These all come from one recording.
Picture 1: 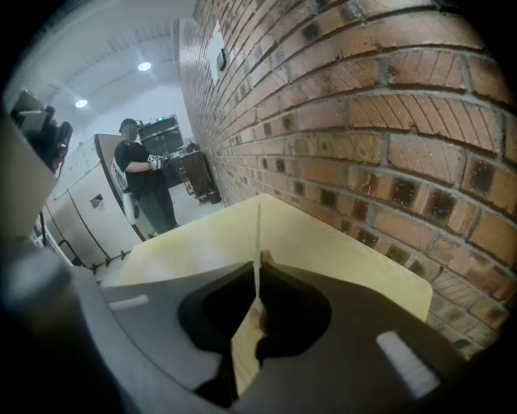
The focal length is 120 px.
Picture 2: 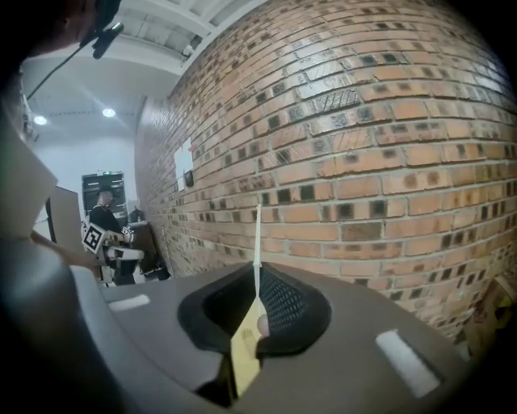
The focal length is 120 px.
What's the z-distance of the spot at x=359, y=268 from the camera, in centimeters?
27.6

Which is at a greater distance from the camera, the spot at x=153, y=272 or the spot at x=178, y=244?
spot at x=153, y=272

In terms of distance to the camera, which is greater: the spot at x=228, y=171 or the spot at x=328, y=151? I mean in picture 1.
spot at x=228, y=171

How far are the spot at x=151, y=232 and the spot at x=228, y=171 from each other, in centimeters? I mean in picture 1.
195.1

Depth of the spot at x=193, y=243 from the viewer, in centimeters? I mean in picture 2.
82.7

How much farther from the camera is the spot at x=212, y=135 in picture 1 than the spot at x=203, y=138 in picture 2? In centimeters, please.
53.8

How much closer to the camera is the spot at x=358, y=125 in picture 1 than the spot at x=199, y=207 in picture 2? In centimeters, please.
53.4

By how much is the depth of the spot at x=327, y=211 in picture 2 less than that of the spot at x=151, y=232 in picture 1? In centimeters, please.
141.9

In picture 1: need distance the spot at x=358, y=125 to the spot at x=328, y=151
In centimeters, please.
8.0

